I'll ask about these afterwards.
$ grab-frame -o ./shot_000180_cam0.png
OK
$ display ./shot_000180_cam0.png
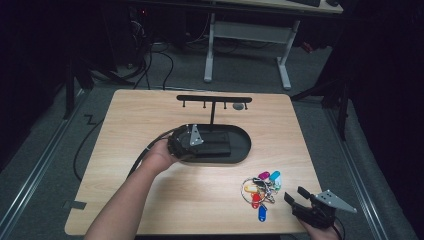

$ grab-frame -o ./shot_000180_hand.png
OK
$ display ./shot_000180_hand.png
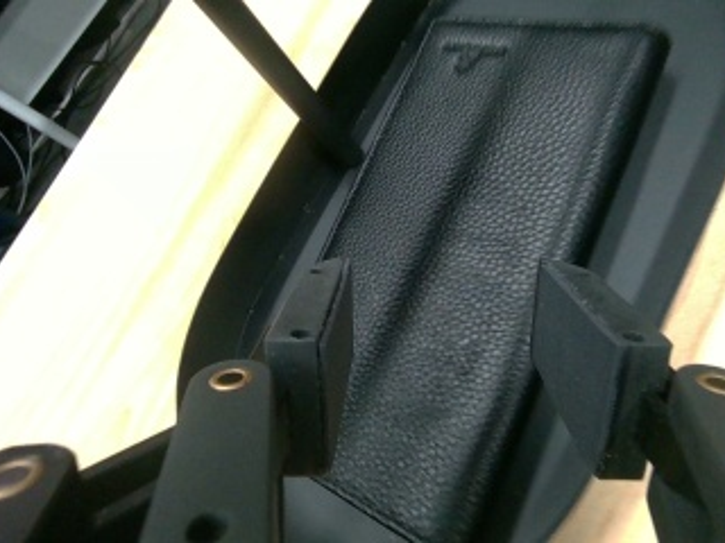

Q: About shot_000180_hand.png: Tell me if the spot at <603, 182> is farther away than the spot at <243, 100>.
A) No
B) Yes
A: A) No
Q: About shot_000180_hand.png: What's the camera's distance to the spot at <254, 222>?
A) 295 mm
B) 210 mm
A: B) 210 mm
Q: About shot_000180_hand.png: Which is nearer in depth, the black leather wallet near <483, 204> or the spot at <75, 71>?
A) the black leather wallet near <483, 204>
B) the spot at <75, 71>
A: A) the black leather wallet near <483, 204>
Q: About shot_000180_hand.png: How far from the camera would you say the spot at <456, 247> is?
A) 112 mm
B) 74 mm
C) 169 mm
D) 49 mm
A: C) 169 mm
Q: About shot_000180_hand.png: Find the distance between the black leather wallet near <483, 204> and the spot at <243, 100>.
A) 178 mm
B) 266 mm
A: A) 178 mm
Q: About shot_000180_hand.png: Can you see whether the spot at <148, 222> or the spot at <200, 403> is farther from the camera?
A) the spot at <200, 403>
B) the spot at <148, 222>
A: B) the spot at <148, 222>
